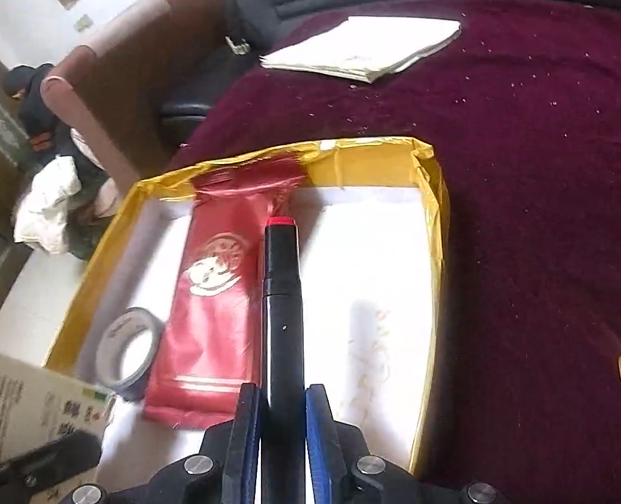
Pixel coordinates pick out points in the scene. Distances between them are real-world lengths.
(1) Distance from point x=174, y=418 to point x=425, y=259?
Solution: 15.2 cm
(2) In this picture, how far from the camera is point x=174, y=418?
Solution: 16.0 cm
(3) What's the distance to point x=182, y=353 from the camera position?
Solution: 16.6 cm
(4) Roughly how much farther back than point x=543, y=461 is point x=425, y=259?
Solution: 7.5 cm
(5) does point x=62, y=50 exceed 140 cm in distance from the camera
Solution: Yep
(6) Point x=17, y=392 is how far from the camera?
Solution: 10.6 cm
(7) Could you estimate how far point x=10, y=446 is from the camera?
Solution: 9.7 cm
